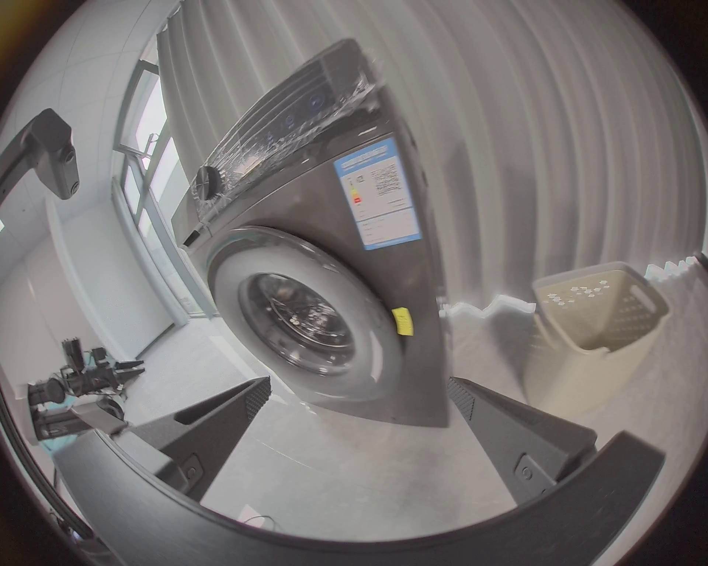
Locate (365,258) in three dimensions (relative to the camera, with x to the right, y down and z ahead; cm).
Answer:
(1.3, -3.0, 24.0)

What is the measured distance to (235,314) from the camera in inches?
17.15

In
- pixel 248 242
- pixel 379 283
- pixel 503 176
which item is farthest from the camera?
pixel 503 176

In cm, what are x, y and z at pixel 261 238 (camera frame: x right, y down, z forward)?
(-14.8, -6.9, 28.2)

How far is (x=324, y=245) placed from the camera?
0.827 ft

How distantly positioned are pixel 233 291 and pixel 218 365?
1.289 m

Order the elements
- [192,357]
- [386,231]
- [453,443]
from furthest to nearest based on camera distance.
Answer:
[192,357], [453,443], [386,231]

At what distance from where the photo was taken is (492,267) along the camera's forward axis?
2.357 ft

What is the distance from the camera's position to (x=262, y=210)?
9.91 inches

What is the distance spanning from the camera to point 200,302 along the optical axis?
81.88 inches

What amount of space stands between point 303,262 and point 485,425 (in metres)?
0.276

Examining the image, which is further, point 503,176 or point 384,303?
point 503,176

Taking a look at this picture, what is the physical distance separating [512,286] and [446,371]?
0.697 m

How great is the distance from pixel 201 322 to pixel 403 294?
3176 mm

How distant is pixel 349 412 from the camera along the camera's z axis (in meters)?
0.597

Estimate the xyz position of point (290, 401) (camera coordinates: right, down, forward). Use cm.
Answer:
(-29.4, 54.1, 75.5)

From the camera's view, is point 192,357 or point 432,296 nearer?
point 432,296

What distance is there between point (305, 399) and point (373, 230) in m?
0.751

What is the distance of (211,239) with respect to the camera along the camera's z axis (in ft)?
1.109

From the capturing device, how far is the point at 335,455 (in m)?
0.495

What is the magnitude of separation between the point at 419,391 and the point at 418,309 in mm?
237

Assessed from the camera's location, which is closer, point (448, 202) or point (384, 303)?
point (384, 303)

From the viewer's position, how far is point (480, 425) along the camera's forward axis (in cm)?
6.6
